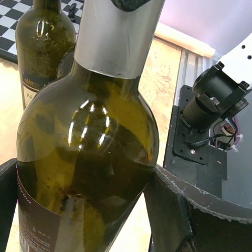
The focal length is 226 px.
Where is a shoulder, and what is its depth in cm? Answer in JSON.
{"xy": [88, 152], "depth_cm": 9.6}
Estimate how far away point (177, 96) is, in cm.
53.2
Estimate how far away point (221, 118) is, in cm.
46.4
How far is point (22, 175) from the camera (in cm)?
11.7
